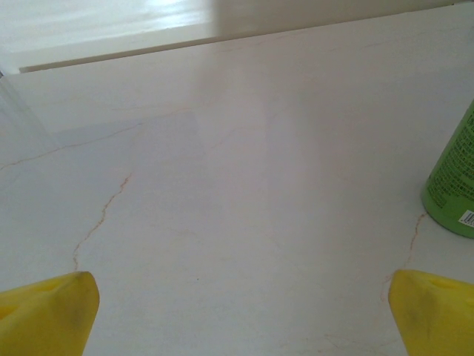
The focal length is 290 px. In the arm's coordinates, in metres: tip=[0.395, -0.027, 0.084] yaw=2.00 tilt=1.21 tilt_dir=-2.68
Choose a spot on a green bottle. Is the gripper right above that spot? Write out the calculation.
Green bottle: pixel (448, 190)
Where the gripper would land: (255, 344)
Offset right in the image ≈ 0.109 m
Offset up in the image ≈ 0.063 m
Image right, in the arm's axes = (cos(yaw), sin(yaw)) = (cos(2.00), sin(2.00)) = (-0.416, 0.909)
Image up, in the arm's axes = (-sin(yaw), cos(yaw)) = (-0.909, -0.416)
Move = offset right × image right + offset up × image up = 0.109 × (-0.416, 0.909) + 0.063 × (-0.909, -0.416) = (-0.103, 0.073) m
New position = tip + move = (0.395, -0.027) + (-0.103, 0.073) = (0.292, 0.046) m
Length of the move = √((-0.103)² + 0.073²) = 0.126 m
Lined up (within 0.02 m)? 0.126 ≥ 0.02, so no
